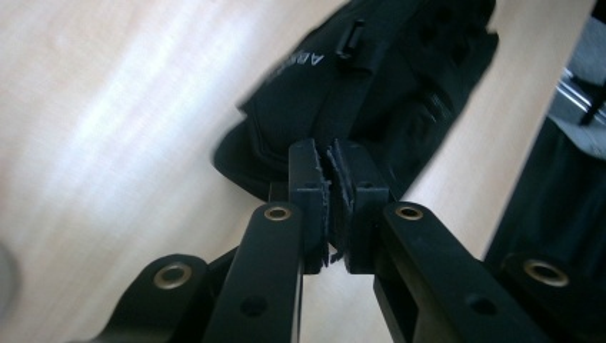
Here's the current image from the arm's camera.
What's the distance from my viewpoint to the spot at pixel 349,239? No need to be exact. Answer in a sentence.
The camera is 0.09 m from the spot at pixel 349,239.

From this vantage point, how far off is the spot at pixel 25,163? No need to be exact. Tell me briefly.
About 0.16 m from the camera.

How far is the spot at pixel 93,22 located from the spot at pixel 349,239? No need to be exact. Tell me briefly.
~0.20 m

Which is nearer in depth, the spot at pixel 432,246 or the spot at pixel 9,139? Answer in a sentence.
The spot at pixel 432,246 is in front.

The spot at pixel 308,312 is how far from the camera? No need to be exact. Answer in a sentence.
I'd estimate 0.17 m.

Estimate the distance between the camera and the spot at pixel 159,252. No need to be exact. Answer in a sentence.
It's roughly 0.16 m from the lens.

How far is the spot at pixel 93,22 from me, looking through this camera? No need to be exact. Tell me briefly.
About 0.18 m from the camera.

